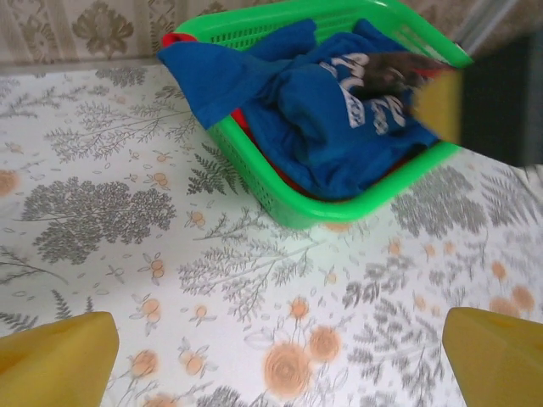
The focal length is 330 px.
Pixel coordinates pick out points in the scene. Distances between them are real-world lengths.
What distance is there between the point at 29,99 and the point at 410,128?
1.306ft

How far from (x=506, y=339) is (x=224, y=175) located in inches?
12.58

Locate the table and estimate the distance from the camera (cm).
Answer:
(103, 211), 31.1 cm

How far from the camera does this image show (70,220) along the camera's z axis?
300 millimetres

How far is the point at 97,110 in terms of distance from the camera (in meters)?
0.369

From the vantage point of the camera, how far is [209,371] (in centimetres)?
26.6

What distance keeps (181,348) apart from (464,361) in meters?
0.235

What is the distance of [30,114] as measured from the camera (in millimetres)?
345

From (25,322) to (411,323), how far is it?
0.341m

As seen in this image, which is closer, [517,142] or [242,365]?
[517,142]

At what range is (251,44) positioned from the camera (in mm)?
393

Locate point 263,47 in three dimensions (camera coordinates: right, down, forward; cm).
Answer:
(-1.2, -17.9, 37.5)

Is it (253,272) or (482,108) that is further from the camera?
(253,272)

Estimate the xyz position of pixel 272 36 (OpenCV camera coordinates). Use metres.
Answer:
(-0.002, -0.193, 0.380)

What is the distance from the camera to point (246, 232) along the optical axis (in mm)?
338

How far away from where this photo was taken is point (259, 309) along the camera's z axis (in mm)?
301

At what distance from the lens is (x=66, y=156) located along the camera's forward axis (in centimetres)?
33.1
